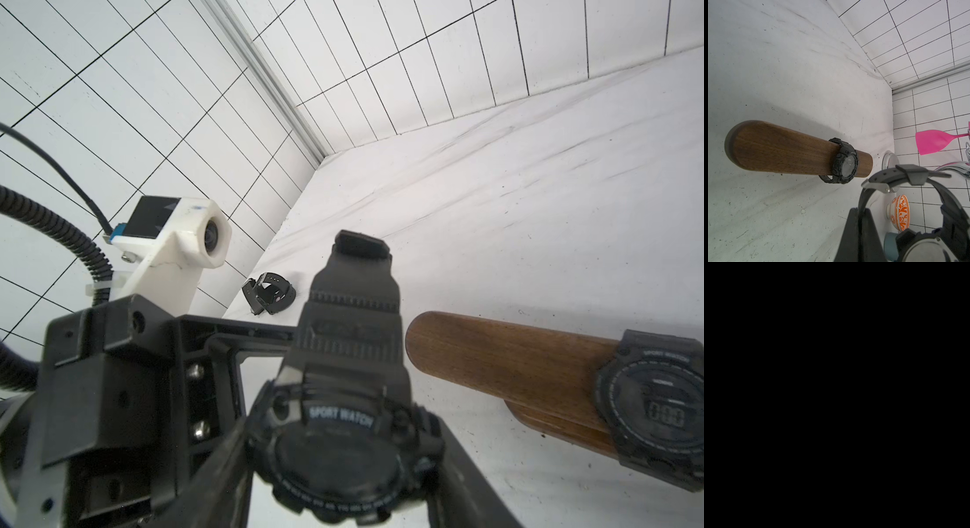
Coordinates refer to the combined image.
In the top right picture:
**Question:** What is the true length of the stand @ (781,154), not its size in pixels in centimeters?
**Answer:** 13.2 centimeters.

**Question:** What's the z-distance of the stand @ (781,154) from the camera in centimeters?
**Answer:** 16.8 centimeters.

